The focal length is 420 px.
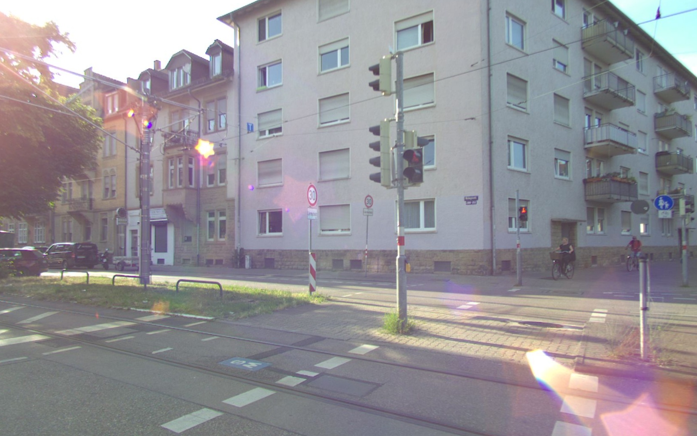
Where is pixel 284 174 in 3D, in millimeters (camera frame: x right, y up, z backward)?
(-3709, 2414, -24334)

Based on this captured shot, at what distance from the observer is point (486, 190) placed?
746 inches

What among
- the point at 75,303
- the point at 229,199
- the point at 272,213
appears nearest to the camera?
the point at 75,303

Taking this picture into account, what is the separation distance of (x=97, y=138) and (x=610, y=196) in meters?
26.7

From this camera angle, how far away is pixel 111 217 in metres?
33.2

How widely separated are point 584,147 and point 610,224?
5547 millimetres

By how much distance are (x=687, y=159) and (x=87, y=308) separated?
40.8 metres

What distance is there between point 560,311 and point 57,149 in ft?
64.0

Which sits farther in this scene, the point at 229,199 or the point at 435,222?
the point at 229,199

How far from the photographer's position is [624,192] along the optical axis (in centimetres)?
2554

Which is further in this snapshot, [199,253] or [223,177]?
[223,177]

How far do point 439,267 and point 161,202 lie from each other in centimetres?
2084

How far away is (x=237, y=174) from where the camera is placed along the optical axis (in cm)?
2629

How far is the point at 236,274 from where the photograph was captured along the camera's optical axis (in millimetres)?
23800

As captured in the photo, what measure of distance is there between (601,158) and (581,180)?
3305mm

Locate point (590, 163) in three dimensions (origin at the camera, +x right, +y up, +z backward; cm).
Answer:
(1449, 319, -2650)

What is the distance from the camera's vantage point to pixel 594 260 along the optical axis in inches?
1016

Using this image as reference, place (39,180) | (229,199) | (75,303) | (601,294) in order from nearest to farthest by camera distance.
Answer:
(75,303)
(601,294)
(39,180)
(229,199)

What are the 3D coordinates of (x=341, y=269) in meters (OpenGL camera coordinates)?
(-0.39, -2.64, -22.30)

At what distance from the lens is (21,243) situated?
45.9m

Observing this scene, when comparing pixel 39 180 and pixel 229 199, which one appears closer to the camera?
pixel 39 180

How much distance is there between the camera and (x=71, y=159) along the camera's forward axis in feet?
58.3

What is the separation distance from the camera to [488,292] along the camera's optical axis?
1401 cm
